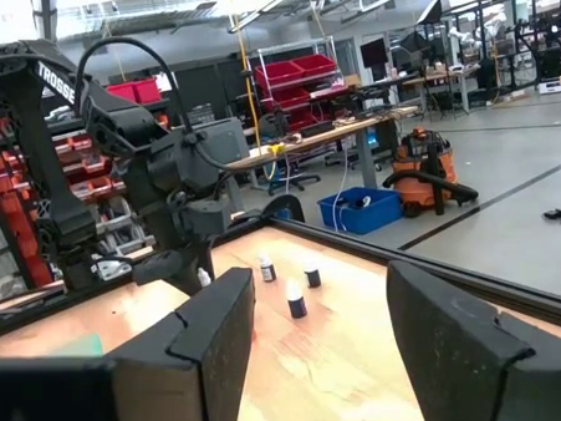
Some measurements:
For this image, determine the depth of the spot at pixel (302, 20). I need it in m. Its depth is about 5.26 meters.
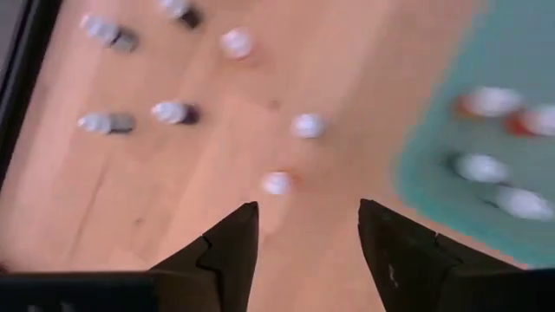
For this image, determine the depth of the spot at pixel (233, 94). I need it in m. Its depth is about 0.25 meters.
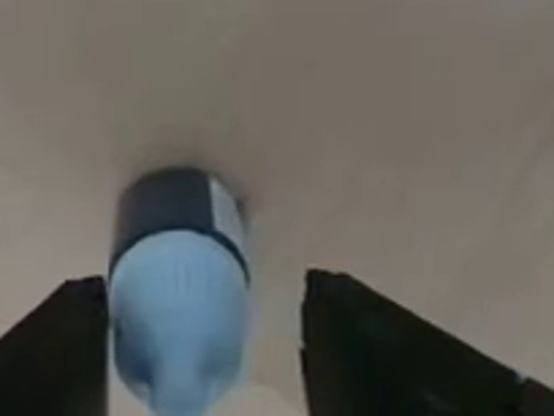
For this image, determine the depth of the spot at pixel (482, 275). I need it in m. Its depth is about 0.14 meters.
